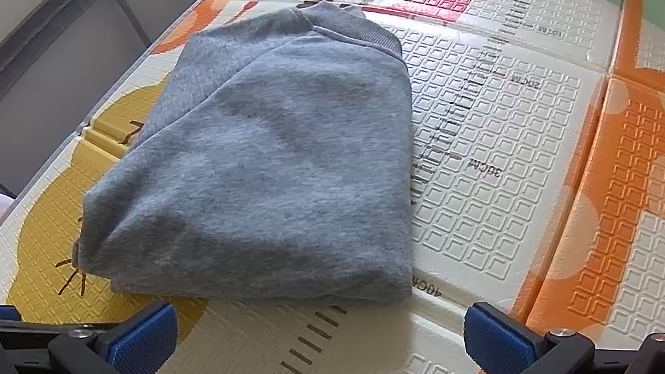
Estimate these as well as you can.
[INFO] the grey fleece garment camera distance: 35.3 cm.
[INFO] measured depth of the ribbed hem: 44.3 cm.
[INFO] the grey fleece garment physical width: 23.6 cm.
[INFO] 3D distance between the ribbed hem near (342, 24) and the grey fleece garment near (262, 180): 19.7 cm.
